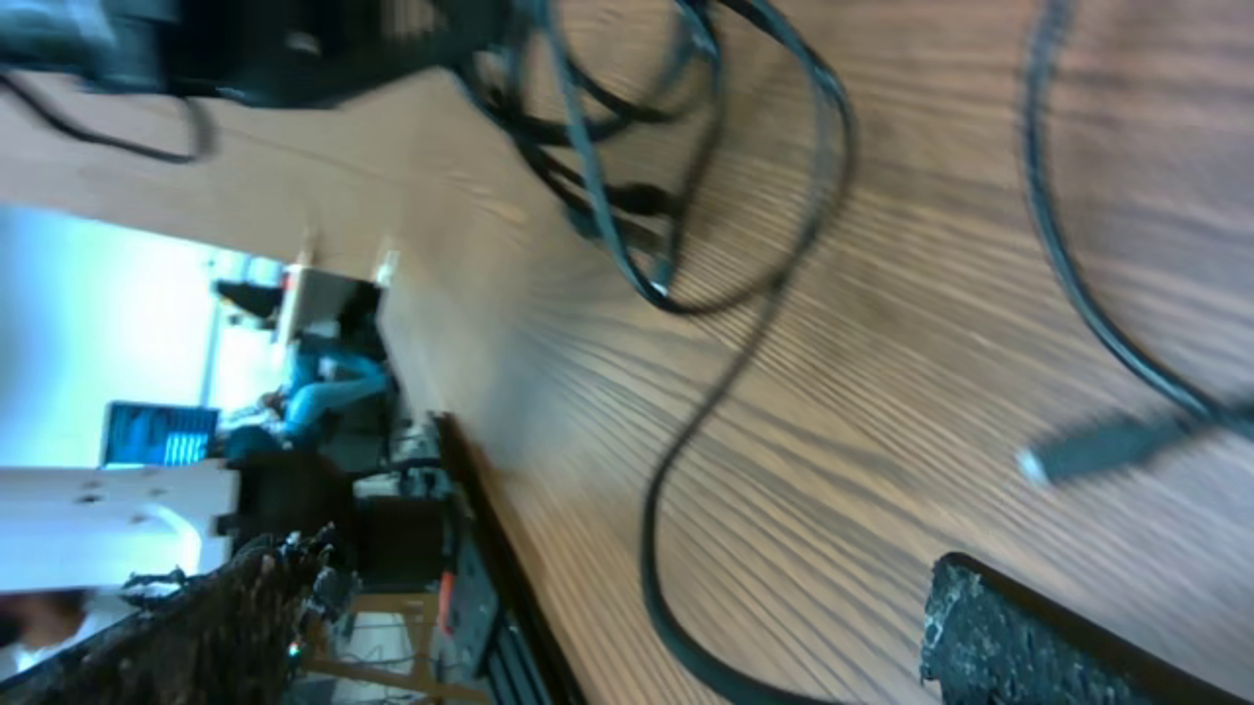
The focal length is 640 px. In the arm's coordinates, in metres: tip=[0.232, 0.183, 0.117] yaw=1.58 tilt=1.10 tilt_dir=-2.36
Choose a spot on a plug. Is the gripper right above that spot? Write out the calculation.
Plug: pixel (1098, 451)
Spot straight below the gripper: (1026, 556)
Error right in the picture ≈ 0.021 m
Error up in the picture ≈ 0.026 m
Picture right, in the arm's axes = (cos(yaw), sin(yaw)) = (cos(1.58), sin(1.58)) = (-0.009, 1.000)
Picture up, in the arm's axes = (-sin(yaw), cos(yaw)) = (-1.000, -0.009)
Move = error right × picture right + error up × picture up = 0.021 × (-0.009, 1.000) + 0.026 × (-1.000, -0.009) = (-0.026, 0.021) m
Goal = tip + move = (0.232, 0.183) + (-0.026, 0.021) = (0.206, 0.204) m
Distance to move = √((-0.026)² + 0.021²) = 0.033 m
Lined up (within 0.02 m)? 0.033 ≥ 0.02, so no
